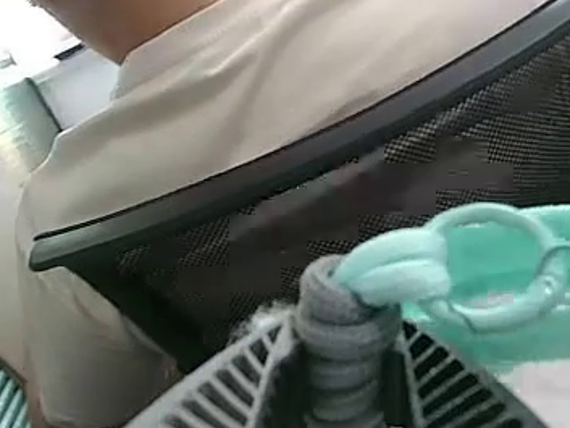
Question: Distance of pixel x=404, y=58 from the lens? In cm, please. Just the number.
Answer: 47.0

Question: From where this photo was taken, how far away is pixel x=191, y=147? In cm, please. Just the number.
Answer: 49.1

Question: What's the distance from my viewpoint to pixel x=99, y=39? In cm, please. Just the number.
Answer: 54.1

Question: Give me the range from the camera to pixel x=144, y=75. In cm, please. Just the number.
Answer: 51.3

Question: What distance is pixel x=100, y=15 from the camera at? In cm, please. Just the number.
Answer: 52.3

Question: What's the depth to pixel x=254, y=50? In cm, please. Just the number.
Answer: 48.8

